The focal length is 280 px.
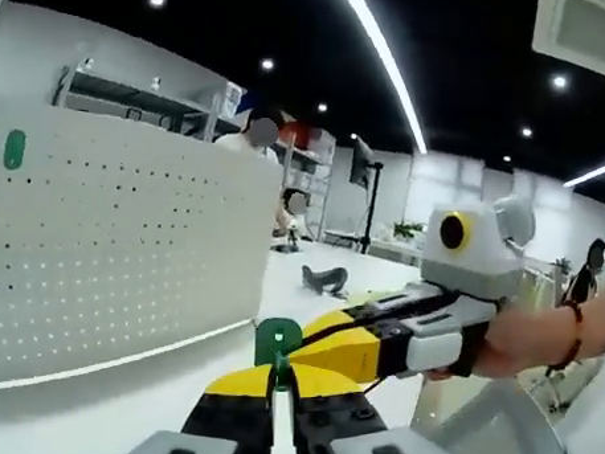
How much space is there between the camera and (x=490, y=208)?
0.154 m

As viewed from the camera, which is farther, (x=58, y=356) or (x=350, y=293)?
(x=350, y=293)

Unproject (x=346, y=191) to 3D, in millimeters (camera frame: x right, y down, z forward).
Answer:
(902, -732, 5684)

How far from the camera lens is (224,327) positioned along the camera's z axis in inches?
21.97

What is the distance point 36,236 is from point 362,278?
1.246 meters

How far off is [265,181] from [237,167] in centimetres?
9.0

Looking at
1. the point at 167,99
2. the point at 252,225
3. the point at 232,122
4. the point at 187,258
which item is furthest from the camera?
the point at 232,122

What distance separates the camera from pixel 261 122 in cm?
161.8

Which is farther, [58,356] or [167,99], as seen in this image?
[167,99]

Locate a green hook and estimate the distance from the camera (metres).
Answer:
(279,340), 0.135 metres

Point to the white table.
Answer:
(19,452)

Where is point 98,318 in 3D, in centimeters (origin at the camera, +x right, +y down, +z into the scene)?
(-28.9, 13.1, 30.7)

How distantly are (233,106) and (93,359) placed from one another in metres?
3.069

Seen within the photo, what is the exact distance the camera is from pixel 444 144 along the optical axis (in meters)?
5.209

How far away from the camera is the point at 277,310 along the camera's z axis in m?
0.738

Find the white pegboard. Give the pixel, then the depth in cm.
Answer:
[84, 246], 27.9 cm

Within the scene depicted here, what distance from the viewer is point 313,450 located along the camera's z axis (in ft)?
0.164

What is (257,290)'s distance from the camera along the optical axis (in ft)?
2.085

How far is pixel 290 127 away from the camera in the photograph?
15.098 feet

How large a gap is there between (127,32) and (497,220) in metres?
3.312
